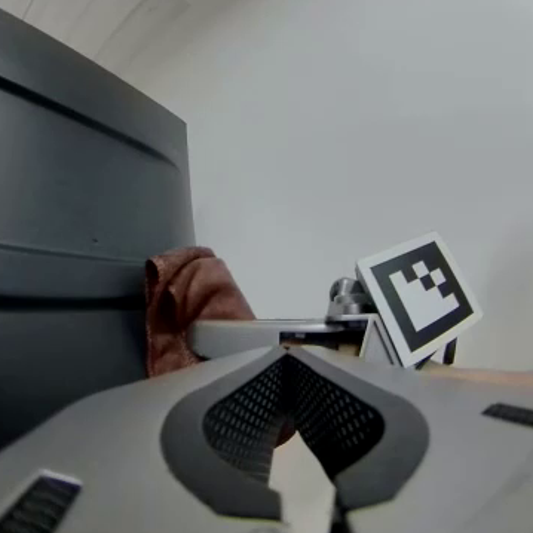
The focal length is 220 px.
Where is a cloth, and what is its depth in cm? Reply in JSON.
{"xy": [184, 303], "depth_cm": 15.5}
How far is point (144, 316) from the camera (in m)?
0.142
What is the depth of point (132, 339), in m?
0.128
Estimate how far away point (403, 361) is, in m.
0.100
